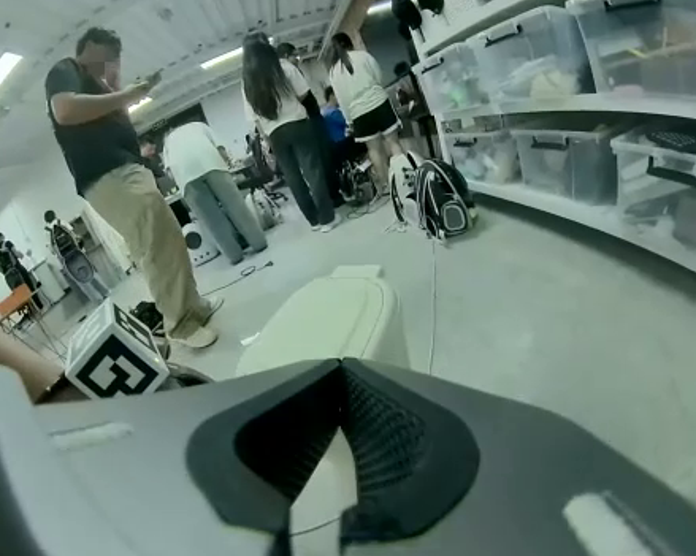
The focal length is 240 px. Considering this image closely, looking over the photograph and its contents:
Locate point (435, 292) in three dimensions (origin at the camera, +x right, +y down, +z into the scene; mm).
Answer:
(346, 61, 927)

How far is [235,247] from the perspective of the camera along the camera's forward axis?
184.5cm

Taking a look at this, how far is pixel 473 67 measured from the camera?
69.4 centimetres

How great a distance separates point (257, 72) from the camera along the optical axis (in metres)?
1.144

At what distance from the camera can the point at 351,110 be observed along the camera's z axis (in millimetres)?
1688

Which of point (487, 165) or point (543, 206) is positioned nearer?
point (543, 206)

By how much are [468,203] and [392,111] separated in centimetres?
118.5

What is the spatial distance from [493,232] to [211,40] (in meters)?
4.431

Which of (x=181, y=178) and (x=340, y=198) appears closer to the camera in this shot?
(x=181, y=178)

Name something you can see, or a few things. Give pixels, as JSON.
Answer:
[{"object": "bin", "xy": [325, 316]}]

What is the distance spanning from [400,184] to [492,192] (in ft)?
1.758

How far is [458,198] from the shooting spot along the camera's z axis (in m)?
1.037

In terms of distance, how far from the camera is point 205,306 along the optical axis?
1.304 metres

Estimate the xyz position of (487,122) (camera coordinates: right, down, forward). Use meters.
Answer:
(0.704, -0.749, 0.934)

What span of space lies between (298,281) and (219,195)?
3.223 ft

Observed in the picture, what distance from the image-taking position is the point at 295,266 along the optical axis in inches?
59.28

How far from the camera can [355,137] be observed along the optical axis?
1879 mm

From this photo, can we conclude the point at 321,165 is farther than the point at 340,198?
No
